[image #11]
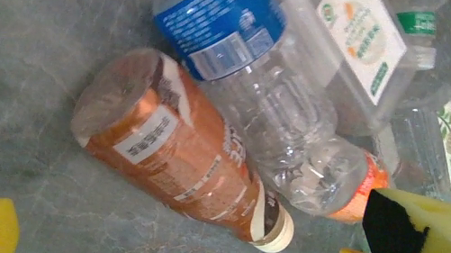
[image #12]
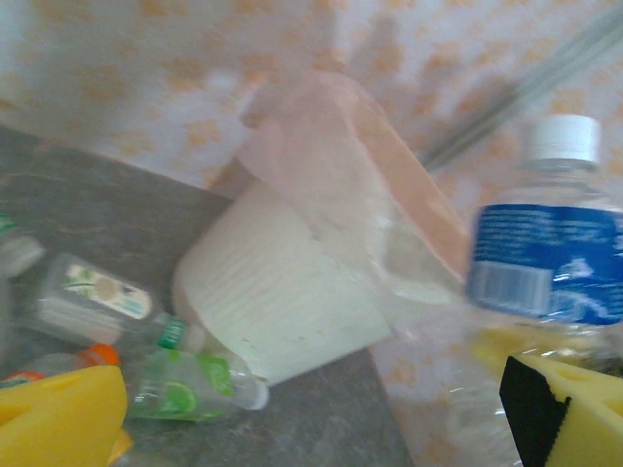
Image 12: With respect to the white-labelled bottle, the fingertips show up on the right side of the frame.
